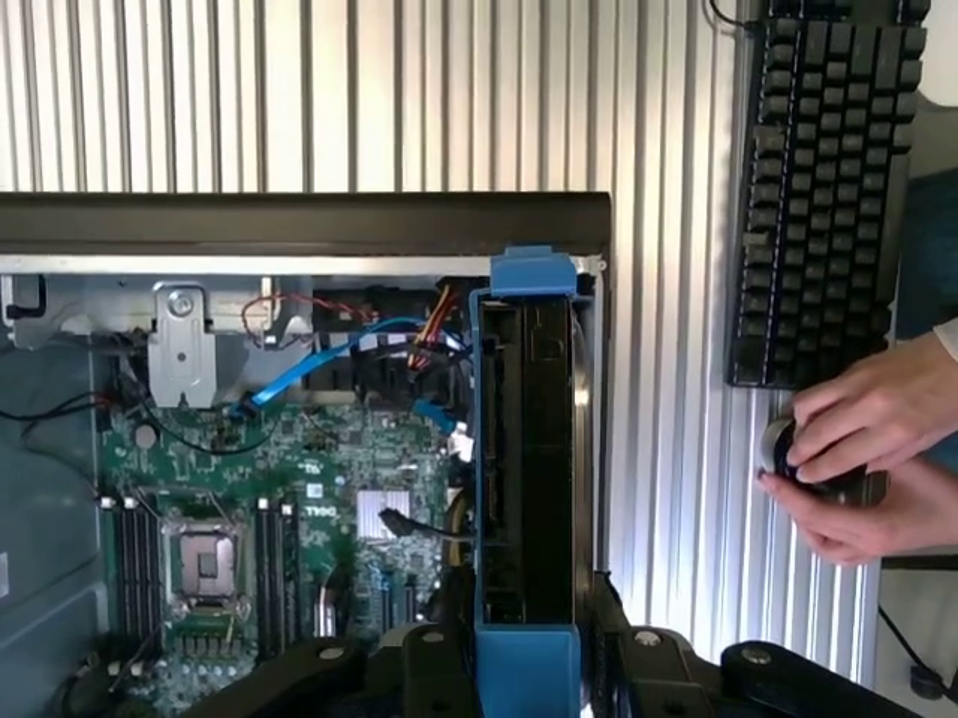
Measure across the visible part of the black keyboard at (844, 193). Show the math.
Real size ≈ 12.0 cm
Endpoints: (746, 186), (902, 198)
Size in pixels = √((902 − 746)² + (198 − 186)²) = 156 px
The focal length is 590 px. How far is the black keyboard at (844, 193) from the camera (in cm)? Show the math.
Distance from the camera = focal length × real size ÷ size in pixels = 590 × 12.0 ÷ 156 = 45.4 cm
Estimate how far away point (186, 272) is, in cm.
34.5
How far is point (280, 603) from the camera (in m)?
0.51
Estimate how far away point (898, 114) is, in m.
0.45
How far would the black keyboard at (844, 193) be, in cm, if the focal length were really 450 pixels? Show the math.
Distance from the camera = focal length × real size ÷ size in pixels = 450 × 12.0 ÷ 156 = 34.6 cm
